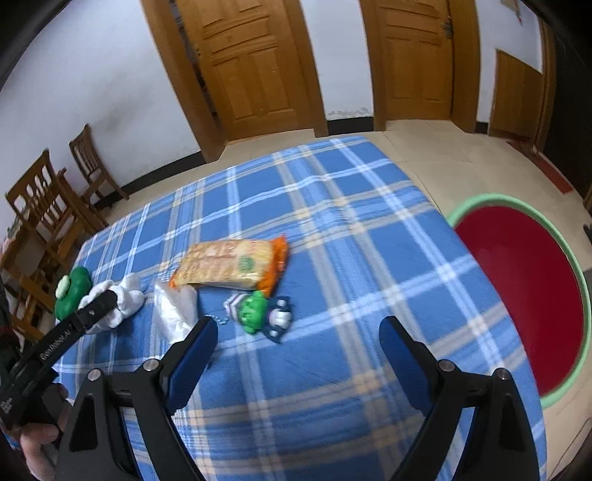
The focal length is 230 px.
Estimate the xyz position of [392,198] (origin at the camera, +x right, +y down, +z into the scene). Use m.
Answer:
(0.092, -0.056, 0.199)

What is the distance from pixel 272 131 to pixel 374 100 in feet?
2.904

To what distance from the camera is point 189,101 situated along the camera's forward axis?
4.020 ft

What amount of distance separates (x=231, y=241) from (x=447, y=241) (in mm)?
177

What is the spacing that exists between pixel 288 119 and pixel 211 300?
6.023 ft

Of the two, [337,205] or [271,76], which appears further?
[271,76]

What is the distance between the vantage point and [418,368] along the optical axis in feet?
0.221

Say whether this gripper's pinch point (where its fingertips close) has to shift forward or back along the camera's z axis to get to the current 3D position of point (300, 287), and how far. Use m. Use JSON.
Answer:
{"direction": "forward", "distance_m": 0.034}

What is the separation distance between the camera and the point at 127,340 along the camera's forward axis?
0.162 meters

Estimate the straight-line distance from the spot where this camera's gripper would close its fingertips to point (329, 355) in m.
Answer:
0.030

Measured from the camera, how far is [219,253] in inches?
6.77

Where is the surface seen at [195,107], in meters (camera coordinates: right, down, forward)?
(-0.758, -1.115, 1.301)

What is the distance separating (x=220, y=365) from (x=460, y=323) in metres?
0.165

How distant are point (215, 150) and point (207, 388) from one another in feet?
6.191

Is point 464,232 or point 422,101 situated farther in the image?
point 422,101

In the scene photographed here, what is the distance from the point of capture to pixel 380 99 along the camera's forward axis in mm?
1256

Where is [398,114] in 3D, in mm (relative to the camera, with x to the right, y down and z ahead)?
(858, -1211, 1502)

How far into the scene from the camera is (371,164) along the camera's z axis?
0.240 meters

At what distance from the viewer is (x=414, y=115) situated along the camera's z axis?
1.498 m

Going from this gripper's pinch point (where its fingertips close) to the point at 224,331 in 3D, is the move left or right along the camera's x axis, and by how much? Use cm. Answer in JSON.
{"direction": "left", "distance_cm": 5.4}

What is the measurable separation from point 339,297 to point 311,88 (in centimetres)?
157.2

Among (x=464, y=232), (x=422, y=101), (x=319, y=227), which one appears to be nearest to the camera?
(x=319, y=227)

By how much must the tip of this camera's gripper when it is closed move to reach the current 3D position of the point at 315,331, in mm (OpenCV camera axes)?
(11, 11, 11)

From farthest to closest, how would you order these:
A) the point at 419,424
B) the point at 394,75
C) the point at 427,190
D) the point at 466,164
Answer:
the point at 394,75, the point at 466,164, the point at 427,190, the point at 419,424

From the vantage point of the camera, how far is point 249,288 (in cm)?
16.1

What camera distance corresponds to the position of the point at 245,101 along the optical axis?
1.500 metres

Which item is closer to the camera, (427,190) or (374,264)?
(374,264)
